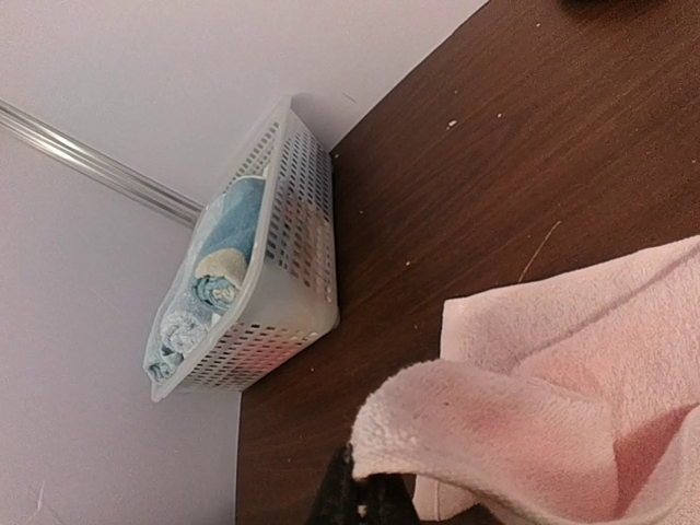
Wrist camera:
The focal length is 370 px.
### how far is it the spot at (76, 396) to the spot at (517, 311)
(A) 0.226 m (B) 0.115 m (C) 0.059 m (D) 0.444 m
(D)

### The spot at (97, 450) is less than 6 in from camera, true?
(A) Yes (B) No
(B)

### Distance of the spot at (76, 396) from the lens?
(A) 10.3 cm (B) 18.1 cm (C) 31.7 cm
(C)

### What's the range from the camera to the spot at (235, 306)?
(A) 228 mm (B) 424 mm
(A)

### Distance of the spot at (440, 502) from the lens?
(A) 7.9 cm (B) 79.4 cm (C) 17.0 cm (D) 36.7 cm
(C)

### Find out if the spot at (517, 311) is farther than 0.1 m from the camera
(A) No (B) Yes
(B)

